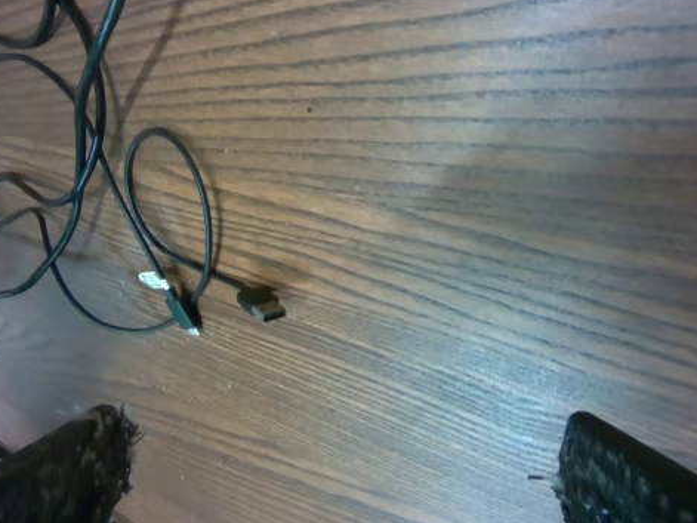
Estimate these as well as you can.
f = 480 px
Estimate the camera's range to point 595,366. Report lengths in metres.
0.181 m

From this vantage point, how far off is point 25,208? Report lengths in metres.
0.340 m

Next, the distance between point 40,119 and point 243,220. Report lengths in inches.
6.4 in

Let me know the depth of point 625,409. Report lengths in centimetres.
18.1 cm

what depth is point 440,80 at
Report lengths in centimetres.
17.1 cm

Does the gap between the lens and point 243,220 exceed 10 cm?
yes

